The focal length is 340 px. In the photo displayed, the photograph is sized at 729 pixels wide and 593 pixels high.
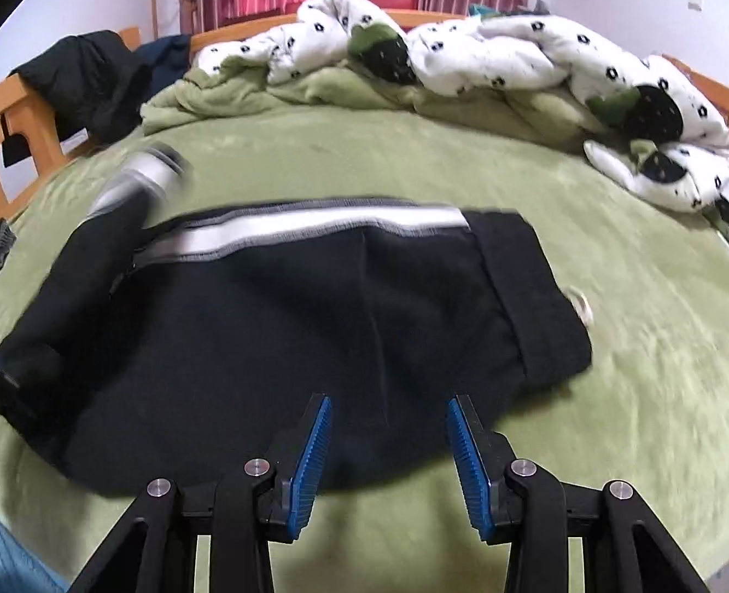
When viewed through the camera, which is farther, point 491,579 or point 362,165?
point 362,165

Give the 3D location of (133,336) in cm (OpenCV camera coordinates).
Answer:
(-18.8, 2.9, 22.5)

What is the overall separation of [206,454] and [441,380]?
147 mm

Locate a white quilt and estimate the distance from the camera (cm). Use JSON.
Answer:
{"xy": [520, 48], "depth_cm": 45.4}

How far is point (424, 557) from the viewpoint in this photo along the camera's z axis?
134 mm

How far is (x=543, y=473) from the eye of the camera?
0.219 feet

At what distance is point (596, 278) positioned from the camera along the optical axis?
0.914 feet

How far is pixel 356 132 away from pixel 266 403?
0.511m

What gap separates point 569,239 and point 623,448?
0.245 metres

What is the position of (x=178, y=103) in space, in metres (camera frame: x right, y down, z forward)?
(-0.509, -0.525, 0.703)

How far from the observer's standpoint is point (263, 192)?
1.309 feet

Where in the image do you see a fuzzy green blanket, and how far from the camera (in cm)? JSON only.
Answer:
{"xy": [657, 383], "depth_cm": 18.9}

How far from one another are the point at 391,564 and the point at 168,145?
2.689 feet

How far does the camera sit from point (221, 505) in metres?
0.061

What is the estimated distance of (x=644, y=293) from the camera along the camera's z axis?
0.864 feet

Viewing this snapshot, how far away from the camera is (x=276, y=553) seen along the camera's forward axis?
137mm

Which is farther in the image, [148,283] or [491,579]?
[148,283]

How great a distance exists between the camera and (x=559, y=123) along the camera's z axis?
1.682ft

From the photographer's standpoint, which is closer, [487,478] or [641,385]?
[487,478]
